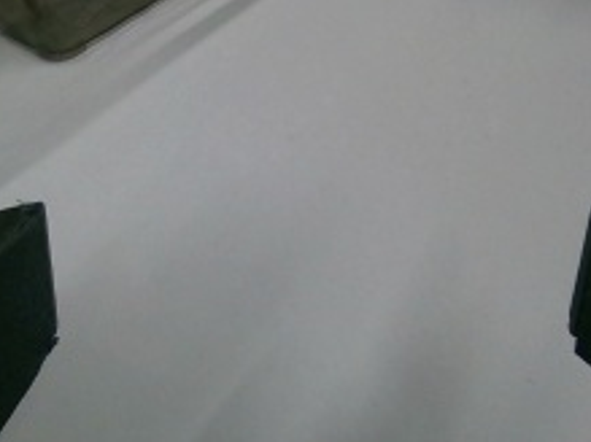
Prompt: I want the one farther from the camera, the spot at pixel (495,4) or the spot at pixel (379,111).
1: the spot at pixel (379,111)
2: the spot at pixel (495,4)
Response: 2

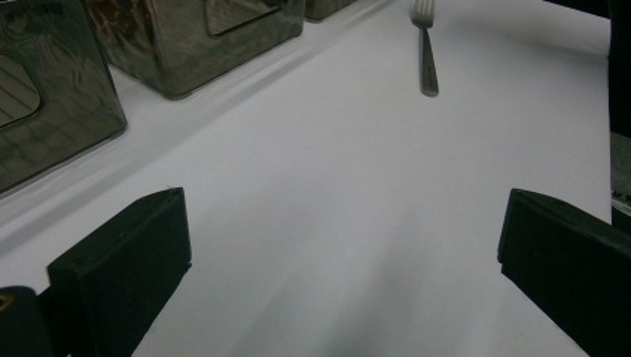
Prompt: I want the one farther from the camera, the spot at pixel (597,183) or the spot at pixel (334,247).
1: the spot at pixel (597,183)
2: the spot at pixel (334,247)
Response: 1

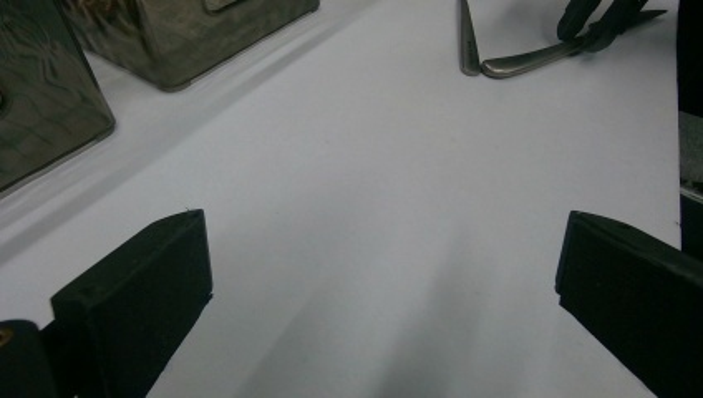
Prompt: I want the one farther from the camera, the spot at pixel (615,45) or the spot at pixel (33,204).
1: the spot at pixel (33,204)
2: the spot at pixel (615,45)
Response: 2

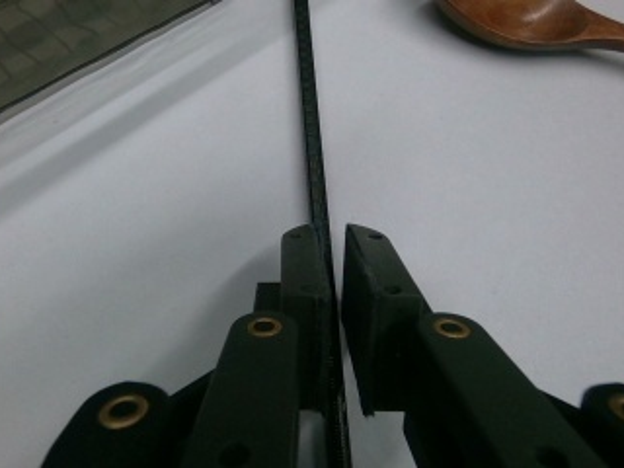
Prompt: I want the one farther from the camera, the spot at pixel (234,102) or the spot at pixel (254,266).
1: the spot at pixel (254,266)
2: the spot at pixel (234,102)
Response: 2

